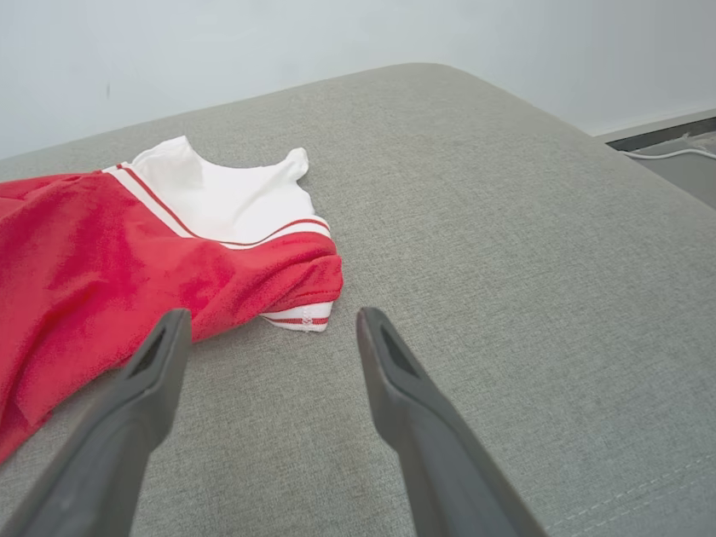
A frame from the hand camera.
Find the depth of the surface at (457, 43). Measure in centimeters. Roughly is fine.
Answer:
Approx. 67 cm
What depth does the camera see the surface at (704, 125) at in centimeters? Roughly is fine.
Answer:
Approx. 103 cm
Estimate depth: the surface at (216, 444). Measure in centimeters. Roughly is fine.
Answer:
Approx. 18 cm
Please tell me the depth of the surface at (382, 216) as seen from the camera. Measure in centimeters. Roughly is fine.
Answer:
Approx. 28 cm
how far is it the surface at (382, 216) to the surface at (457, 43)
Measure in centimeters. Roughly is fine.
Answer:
Approx. 51 cm
